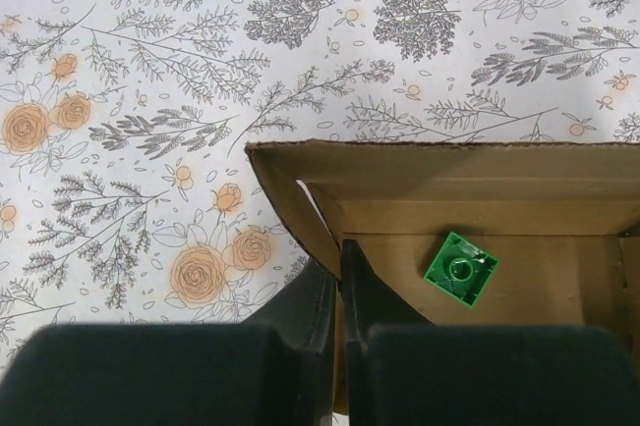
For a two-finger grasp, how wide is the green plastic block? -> 3.2 centimeters
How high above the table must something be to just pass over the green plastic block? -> 2.0 centimeters
